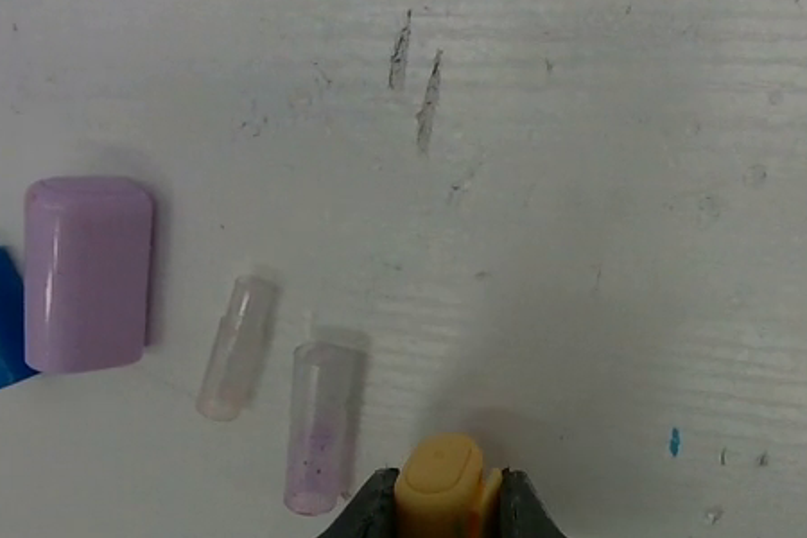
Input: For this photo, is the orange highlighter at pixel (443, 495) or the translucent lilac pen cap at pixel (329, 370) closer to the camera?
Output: The orange highlighter
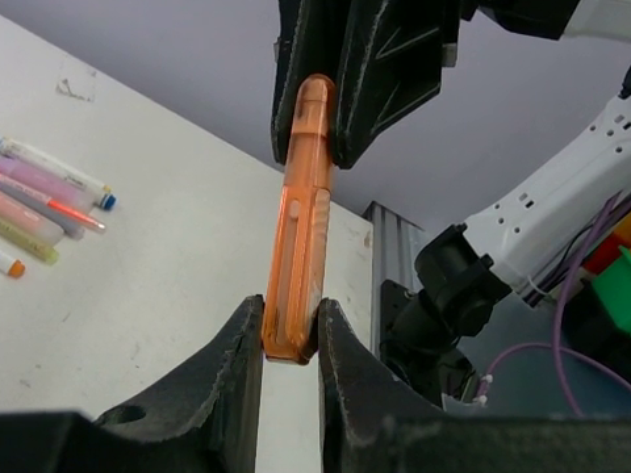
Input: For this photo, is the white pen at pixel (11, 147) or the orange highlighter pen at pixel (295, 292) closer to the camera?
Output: The orange highlighter pen
